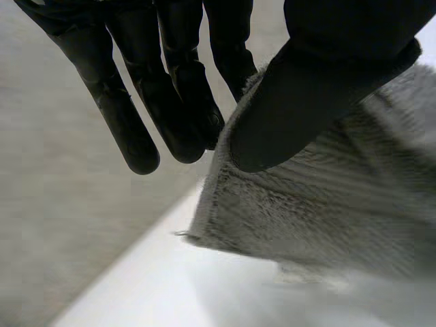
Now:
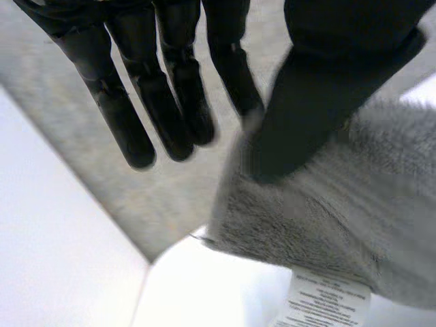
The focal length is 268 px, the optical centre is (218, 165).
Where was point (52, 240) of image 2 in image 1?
out of view
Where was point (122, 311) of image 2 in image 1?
out of view
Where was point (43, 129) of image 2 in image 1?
out of view
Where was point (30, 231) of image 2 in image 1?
out of view
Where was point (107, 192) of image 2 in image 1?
out of view
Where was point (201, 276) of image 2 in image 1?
out of view
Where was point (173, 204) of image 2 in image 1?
[51, 271]
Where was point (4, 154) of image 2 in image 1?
out of view
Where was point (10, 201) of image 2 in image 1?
out of view
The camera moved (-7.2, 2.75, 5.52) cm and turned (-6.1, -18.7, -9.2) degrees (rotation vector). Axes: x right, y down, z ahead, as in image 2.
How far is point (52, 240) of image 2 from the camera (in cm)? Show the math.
In image 1: out of view, so can't triangulate
Depth by eye ≈ 39.1 cm
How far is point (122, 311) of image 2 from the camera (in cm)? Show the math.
In image 1: out of view, so can't triangulate
Depth by eye ≈ 42.4 cm
